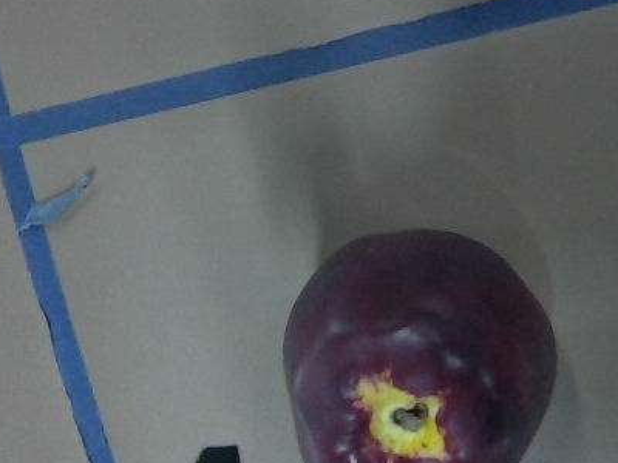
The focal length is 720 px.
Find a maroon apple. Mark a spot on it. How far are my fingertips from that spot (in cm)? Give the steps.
Where the fingertips would meet: pixel (455, 458), depth ~ 16.0 cm
Maroon apple: pixel (421, 349), depth ~ 17.6 cm
Ahead = object depth - fingertip depth = 17.6 - 16.0 = 1.6 cm
Right of the fingertips ~ -0.7 cm
Down from the fingertips ~ -2.1 cm
Straight-line distance = sqrt(ahead**2 + right**2 + down**2) = sqrt(1.6**2 + (-0.7)**2 + (-2.1)**2) = 2.7 cm
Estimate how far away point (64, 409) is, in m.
0.253
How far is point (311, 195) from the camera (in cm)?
23.4
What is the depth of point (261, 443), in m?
0.247
